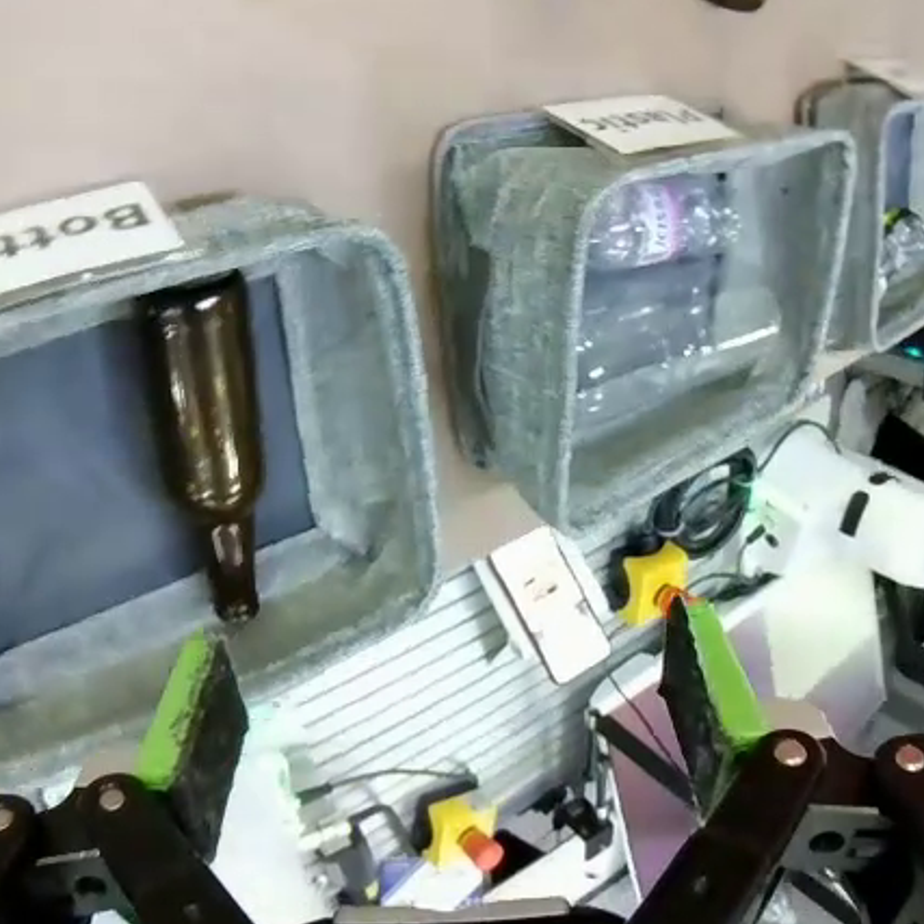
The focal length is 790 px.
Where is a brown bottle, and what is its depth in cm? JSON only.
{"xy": [198, 325], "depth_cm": 32.9}
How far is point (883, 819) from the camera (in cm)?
8.3
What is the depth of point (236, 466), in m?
0.367
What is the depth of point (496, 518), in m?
0.551
